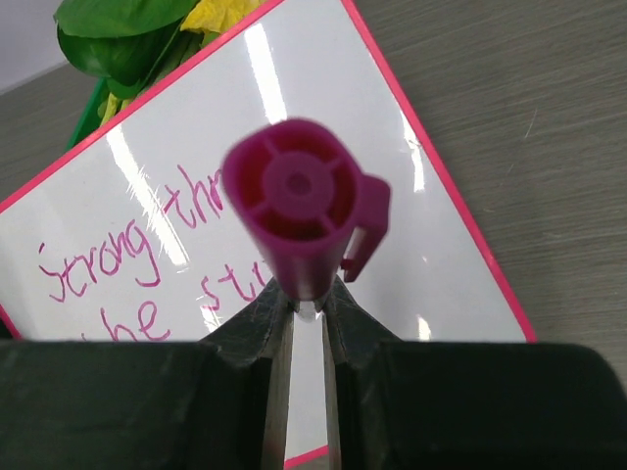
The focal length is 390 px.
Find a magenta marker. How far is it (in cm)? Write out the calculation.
Position in the image: (301, 196)
Edge pixels: (253, 236), (362, 172)
Size in pixels = sqrt((362 - 253)**2 + (236 - 172)**2) = 126 px
True size ~ 1.9 cm
Distance from the camera = focal length * true size / size in pixels = 390 * 1.9 / 126 = 5.9 cm
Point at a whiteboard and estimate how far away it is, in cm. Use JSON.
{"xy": [124, 245], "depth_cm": 27.4}
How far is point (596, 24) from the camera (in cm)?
30.8
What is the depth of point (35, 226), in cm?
28.6
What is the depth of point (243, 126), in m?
0.242
